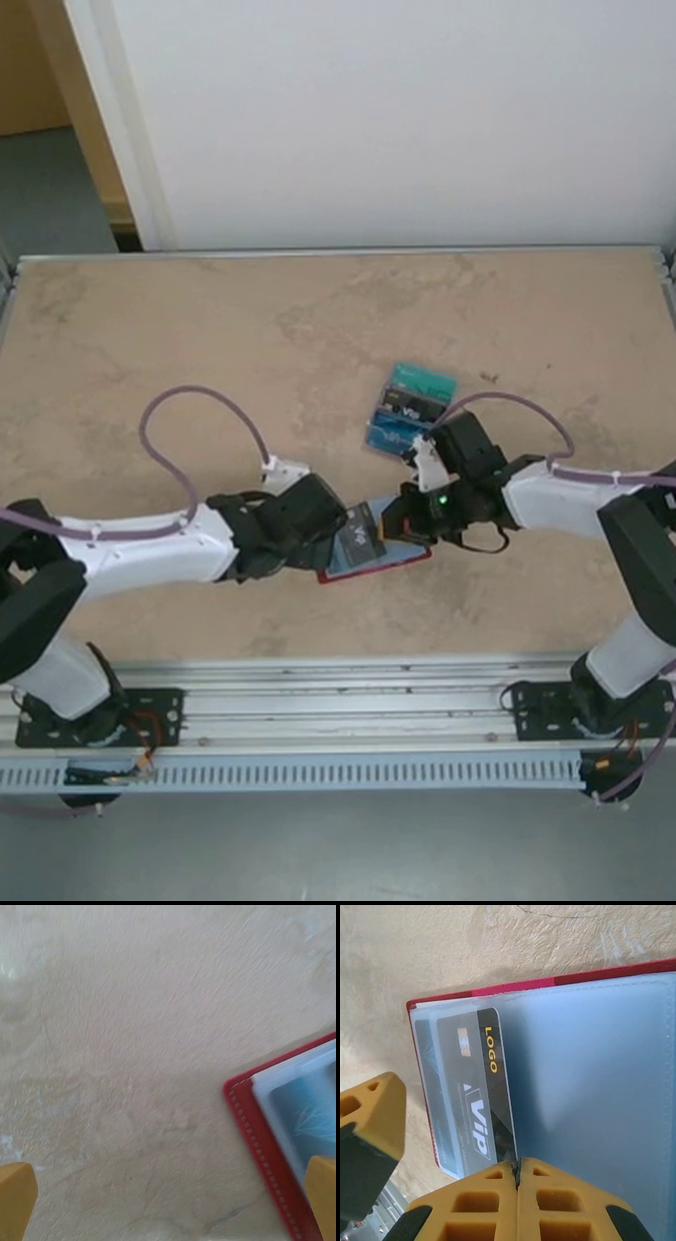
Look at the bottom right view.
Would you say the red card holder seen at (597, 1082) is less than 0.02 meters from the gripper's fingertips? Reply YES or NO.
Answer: NO
